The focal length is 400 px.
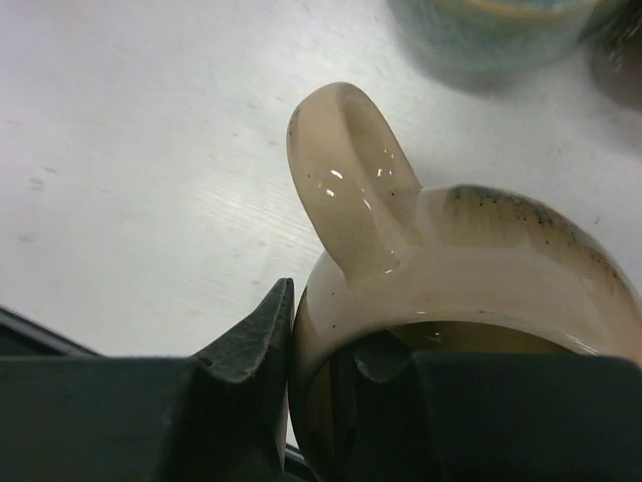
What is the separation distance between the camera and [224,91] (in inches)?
9.12

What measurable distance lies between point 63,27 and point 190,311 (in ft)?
0.643

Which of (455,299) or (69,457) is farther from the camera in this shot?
(455,299)

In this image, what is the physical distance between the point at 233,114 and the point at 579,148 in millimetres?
190

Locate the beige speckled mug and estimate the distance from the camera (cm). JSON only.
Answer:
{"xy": [472, 261], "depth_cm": 8.3}

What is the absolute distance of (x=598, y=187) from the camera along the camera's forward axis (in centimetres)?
20.4

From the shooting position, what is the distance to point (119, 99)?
0.246 meters

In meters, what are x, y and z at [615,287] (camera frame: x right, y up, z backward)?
(0.072, -0.012, -0.094)

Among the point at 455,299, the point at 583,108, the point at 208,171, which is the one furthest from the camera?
the point at 208,171

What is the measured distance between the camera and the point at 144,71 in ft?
0.782

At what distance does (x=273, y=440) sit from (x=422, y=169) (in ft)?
0.585

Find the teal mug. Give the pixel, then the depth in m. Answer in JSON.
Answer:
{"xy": [493, 29], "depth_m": 0.133}

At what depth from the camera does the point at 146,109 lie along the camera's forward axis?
24.4 cm

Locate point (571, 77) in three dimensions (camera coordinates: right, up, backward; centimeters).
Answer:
(12.6, 8.1, -19.6)

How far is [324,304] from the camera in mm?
98

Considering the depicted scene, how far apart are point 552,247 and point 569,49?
6.17 inches

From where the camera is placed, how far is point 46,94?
0.255m

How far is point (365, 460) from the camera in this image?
61 millimetres

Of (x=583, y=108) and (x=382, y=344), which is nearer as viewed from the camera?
(x=382, y=344)
